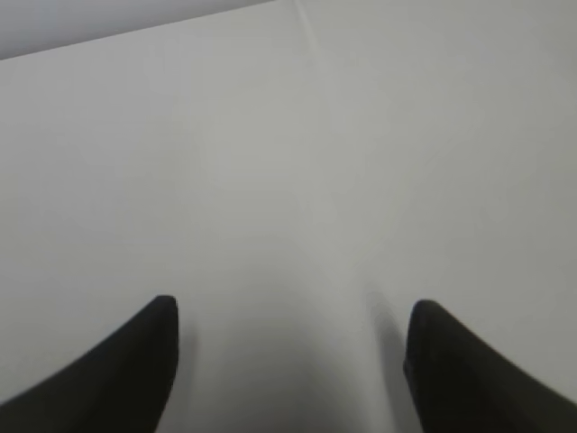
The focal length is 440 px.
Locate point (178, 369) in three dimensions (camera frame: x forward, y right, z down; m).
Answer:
(0.145, -0.036, 0.054)

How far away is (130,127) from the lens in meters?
0.254

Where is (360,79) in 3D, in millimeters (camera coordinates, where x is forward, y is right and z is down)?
(266, 43, -73)

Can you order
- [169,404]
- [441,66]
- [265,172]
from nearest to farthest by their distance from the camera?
[169,404] < [265,172] < [441,66]

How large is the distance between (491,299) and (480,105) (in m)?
0.123

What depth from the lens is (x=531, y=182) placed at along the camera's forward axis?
0.187m

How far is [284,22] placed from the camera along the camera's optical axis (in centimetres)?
34.2

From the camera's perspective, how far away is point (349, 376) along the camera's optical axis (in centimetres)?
13.5

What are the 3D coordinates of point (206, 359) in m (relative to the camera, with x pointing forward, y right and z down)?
(0.146, -0.027, 0.051)

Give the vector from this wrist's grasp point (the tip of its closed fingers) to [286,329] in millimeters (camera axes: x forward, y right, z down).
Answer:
(29, -4, 7)

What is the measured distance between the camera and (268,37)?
325 mm

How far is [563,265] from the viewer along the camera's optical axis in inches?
6.11

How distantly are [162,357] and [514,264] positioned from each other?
122 millimetres

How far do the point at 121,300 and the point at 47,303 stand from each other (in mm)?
28

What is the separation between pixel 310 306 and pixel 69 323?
0.086m

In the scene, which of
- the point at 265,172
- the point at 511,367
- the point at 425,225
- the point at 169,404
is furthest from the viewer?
the point at 265,172

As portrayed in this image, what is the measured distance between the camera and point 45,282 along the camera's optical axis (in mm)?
175

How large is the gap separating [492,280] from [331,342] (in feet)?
0.197

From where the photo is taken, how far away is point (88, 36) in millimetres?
367

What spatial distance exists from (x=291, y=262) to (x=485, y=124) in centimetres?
12.4

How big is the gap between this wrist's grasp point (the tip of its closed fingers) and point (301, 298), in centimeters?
3.7

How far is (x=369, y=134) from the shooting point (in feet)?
0.736

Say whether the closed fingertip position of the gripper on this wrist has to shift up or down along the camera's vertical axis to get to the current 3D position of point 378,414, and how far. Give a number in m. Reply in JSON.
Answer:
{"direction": "down", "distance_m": 0.025}

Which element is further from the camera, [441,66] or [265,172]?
[441,66]

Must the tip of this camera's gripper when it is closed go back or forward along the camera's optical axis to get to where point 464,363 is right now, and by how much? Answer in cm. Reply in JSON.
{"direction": "back", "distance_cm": 3.2}

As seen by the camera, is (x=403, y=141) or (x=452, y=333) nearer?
(x=452, y=333)

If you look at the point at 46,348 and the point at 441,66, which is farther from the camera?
the point at 441,66
